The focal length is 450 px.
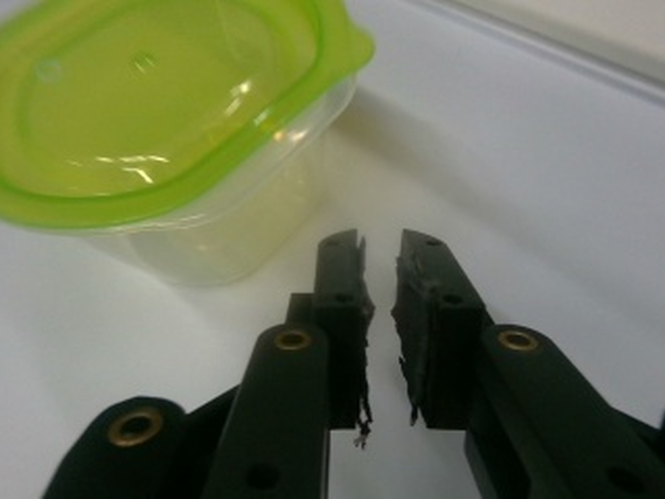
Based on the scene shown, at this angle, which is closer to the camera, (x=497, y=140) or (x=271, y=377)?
(x=271, y=377)

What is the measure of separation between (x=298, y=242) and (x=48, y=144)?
0.248ft

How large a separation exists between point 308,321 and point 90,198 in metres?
0.051

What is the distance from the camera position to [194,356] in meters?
0.136

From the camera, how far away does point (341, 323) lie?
7.8 cm

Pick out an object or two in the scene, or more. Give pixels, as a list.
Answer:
- container (152,134)

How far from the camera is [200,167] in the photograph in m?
0.091

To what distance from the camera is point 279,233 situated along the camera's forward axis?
0.154 meters

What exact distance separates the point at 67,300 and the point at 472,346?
5.44 inches

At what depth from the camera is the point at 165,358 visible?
137mm

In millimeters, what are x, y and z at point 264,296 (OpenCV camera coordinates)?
(-21, 15, 144)

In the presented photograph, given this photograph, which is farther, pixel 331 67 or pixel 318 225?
pixel 318 225

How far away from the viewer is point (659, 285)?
0.418 feet

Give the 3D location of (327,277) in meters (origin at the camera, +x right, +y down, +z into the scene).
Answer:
(-0.001, 0.005, 0.086)

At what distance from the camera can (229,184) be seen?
9.1 centimetres

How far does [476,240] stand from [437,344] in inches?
2.99

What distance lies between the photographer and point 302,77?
101 millimetres

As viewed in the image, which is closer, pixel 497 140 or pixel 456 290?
pixel 456 290
